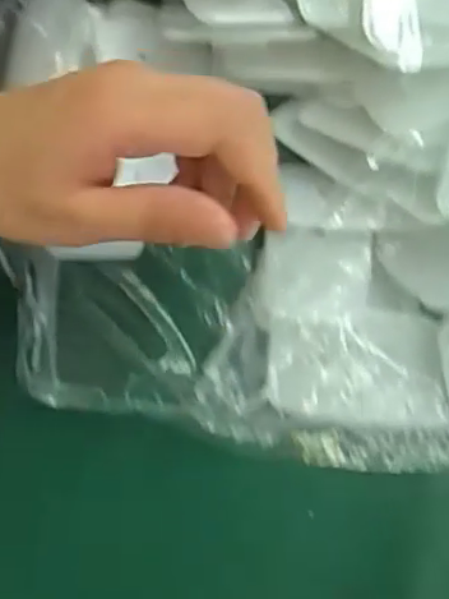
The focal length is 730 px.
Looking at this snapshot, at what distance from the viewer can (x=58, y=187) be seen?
0.754 ft

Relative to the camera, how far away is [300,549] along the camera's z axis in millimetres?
306

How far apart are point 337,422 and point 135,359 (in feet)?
0.286

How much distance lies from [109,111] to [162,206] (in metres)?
0.034

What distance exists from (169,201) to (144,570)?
174 mm

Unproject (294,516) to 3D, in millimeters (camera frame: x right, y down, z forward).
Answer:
(28, 88, 304)

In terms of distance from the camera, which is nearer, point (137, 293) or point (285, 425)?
point (285, 425)

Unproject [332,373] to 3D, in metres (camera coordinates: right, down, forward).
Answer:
(0.043, 0.029, 0.298)

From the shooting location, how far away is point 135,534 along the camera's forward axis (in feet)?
1.050

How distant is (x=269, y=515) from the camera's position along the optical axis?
30.7 cm

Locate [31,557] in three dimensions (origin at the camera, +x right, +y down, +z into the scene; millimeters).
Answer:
(-84, 111, 320)

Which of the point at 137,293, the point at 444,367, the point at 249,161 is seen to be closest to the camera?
the point at 249,161

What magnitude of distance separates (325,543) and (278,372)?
0.072m

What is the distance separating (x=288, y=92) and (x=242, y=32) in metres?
0.043

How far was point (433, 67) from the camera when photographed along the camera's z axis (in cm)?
28.8

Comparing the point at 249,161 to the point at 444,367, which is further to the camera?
the point at 444,367

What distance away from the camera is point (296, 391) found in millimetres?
297

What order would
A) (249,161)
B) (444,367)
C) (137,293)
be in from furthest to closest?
(137,293) → (444,367) → (249,161)

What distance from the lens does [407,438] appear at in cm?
29.5

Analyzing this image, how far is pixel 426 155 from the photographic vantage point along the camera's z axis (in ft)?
0.962

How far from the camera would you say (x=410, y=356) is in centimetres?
29.6
